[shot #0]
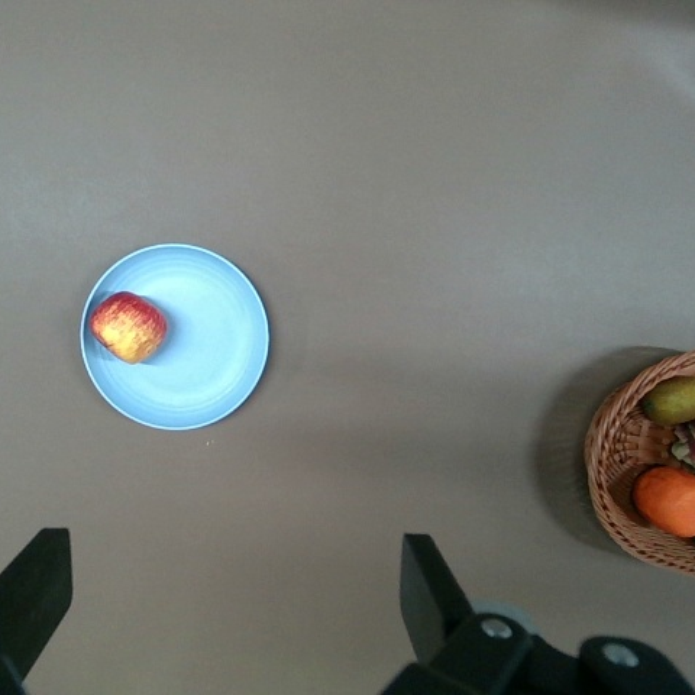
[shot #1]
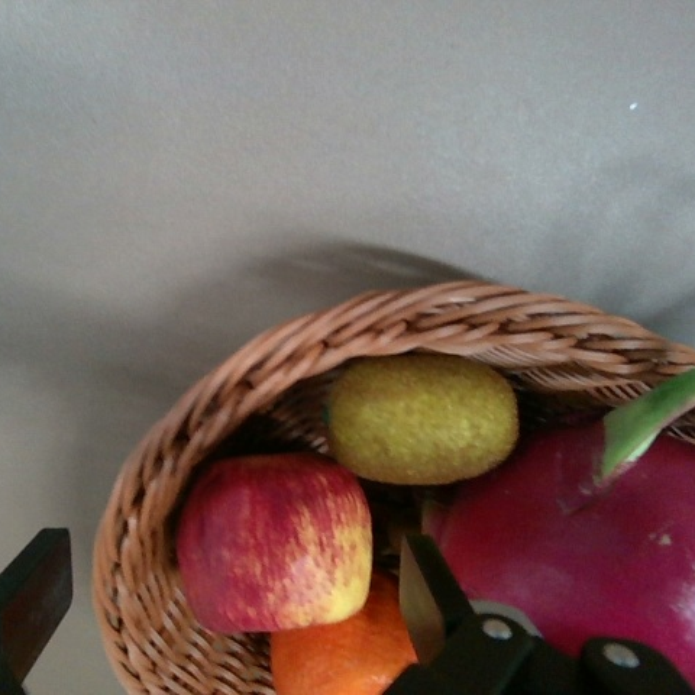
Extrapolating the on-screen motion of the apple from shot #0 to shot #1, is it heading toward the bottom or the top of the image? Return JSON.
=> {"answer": "the bottom"}
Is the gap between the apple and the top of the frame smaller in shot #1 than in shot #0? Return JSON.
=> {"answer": "no"}
